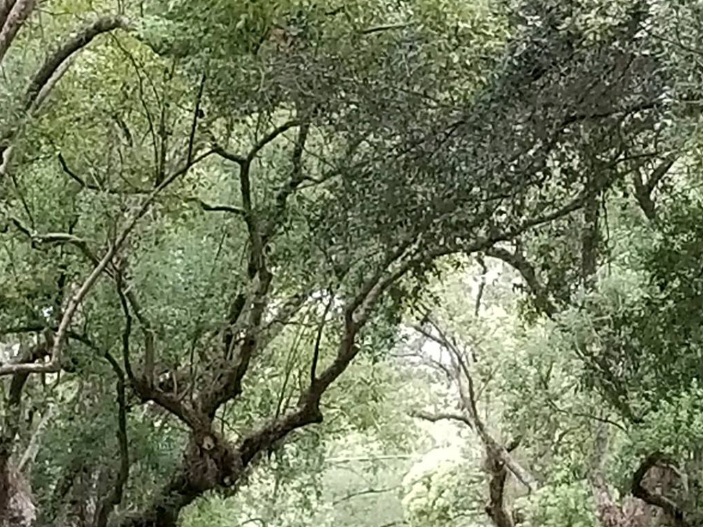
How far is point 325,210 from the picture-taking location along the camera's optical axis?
1766 cm

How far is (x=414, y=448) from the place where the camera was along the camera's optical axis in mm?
49620

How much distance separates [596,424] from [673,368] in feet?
27.8

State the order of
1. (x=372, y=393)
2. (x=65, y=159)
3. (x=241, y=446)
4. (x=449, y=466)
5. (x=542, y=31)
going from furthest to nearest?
(x=449, y=466)
(x=372, y=393)
(x=241, y=446)
(x=65, y=159)
(x=542, y=31)

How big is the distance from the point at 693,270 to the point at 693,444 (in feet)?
5.90

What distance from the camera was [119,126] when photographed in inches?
709

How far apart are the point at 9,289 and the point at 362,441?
30.0m

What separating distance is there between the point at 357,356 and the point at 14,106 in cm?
1138

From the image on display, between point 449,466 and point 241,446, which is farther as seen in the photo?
point 449,466

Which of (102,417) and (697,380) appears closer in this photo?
(697,380)

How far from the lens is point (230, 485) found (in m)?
21.9

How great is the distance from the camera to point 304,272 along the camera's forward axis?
1837 cm

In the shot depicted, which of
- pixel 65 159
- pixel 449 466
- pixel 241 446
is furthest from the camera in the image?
pixel 449 466

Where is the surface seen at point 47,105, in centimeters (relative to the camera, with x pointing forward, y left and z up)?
(1671, 284, 148)

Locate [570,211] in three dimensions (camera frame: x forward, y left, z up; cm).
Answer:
(1783, -220, 52)

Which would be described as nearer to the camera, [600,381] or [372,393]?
[600,381]

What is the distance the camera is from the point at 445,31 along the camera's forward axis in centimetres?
1404

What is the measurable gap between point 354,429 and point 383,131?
54.2 feet

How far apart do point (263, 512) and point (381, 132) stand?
2529 centimetres

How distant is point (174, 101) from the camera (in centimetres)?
1752

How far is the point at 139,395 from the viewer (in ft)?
64.6

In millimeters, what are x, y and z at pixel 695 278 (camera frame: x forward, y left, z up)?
(17539, -3403, -146)

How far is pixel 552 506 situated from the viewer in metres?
30.1
